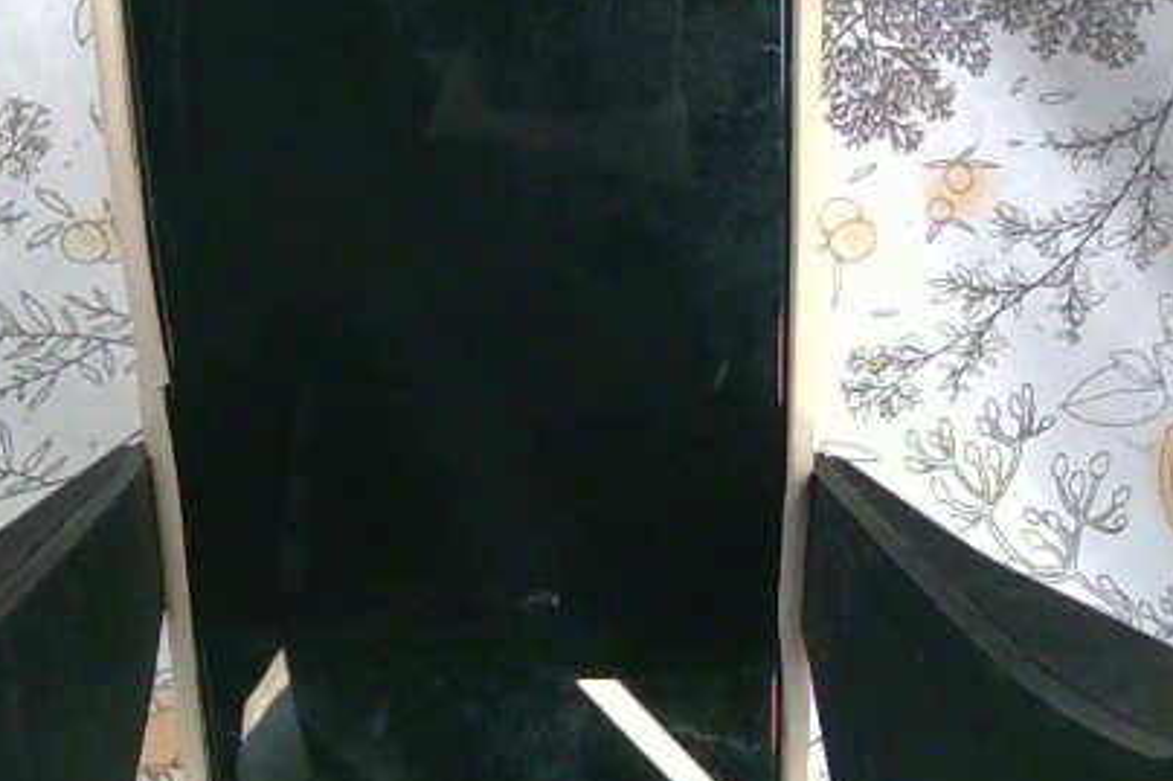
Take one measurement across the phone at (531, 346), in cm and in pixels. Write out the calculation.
Physical span: about 7.2 cm
Endpoints: (137, 346), (797, 346)
Apparent span = 797 - 137 = 660 px
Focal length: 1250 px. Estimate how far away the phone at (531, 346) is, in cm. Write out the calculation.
Depth = focal length * physical span / apparent span = 1250 * 7.2 / 660 = 13.6 cm
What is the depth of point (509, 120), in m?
0.131
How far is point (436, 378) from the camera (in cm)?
13.7
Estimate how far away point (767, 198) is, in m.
0.133
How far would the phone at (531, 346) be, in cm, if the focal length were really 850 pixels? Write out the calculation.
Depth = focal length * physical span / apparent span = 850 * 7.2 / 660 = 9.3 cm
